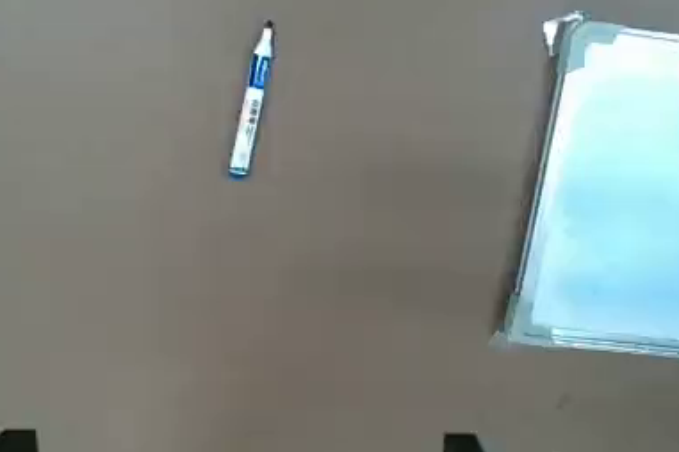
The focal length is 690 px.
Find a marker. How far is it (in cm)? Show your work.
Position in the image: (264, 50)
Edges: (237, 176), (270, 21)
Size in the image = √((270 - 237)² + (176 - 21)²) = 158 px
True size ≈ 13.5 cm
Depth = focal length · true size / size in the image = 690 · 13.5 / 158 = 59.0 cm
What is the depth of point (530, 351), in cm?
66.3
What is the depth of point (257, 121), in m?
0.603
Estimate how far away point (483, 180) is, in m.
0.627
